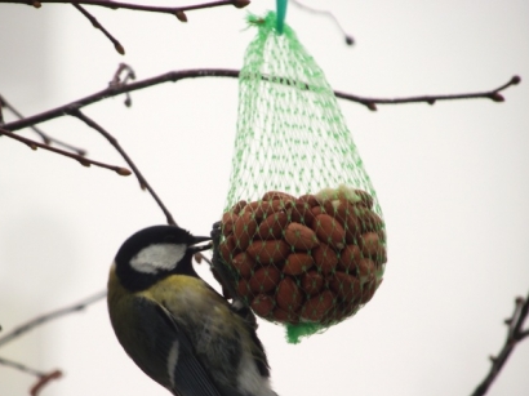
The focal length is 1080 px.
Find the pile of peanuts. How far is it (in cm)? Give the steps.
Pixel: (306, 254)
Opposite edges: (221, 256), (385, 252)
Size in pixels = sqrt((385 - 221)**2 + (256 - 252)**2) = 164 px
True size ~ 6.3 cm
Distance = focal length * true size / size in pixels = 1080 * 6.3 / 164 = 41.5 cm
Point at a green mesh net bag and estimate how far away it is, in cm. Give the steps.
Pixel: (297, 195)
Opposite edges: (271, 12), (315, 332)
Size in pixels = sqrt((315 - 271)**2 + (332 - 12)**2) = 323 px
True size ~ 12.7 cm
Distance = focal length * true size / size in pixels = 1080 * 12.7 / 323 = 42.5 cm
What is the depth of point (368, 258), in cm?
41.3
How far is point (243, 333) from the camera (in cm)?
46.5
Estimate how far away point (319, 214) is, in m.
0.41
